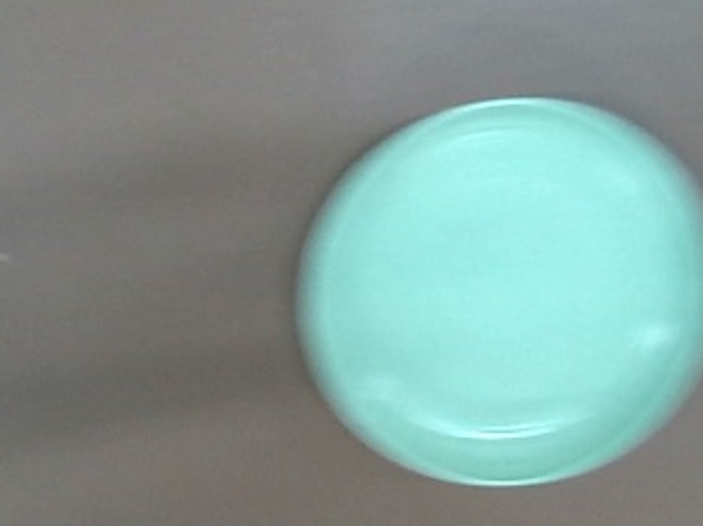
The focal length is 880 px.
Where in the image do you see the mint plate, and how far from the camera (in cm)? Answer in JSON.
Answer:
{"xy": [515, 291], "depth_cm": 45.4}

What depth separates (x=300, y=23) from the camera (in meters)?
0.427

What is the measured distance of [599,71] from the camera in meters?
0.432

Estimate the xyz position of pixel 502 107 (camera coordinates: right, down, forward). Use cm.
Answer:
(7.2, -7.4, 42.1)

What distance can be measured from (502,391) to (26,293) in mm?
256

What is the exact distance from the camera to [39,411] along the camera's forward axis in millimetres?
474

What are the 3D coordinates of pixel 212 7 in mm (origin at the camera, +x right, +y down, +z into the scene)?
(-67, -124, 425)

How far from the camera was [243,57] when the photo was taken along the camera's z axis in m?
0.430

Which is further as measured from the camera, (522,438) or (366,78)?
(522,438)

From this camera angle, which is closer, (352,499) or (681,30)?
(681,30)

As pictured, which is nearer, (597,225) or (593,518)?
(597,225)

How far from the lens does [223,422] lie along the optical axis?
1.558 ft

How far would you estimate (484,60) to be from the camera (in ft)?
1.412

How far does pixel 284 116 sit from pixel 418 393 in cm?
16.0

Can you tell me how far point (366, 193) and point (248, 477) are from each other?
0.171 metres

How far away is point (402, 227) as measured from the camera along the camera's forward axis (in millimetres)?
446

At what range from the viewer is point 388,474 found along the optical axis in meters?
0.482

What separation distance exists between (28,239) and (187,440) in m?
0.137
